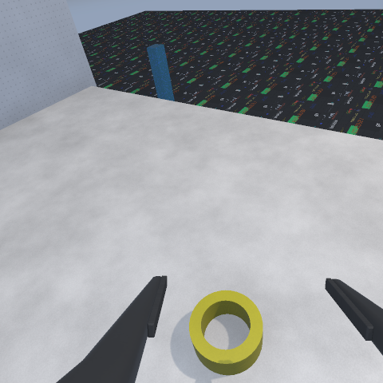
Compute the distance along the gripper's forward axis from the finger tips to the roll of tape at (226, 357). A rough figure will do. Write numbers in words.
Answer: Three centimetres
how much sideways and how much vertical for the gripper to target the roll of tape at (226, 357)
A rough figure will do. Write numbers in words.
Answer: One centimetre left and six centimetres down
